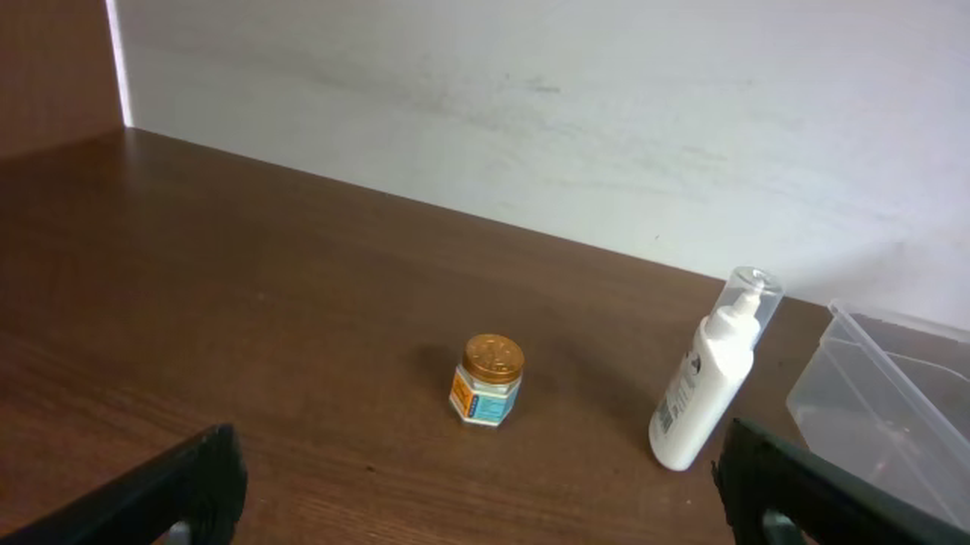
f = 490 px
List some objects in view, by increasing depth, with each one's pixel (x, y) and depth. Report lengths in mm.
- white pump bottle: [708, 377]; 286 mm
- small jar: [487, 380]; 302 mm
- clear plastic bin: [884, 397]; 304 mm

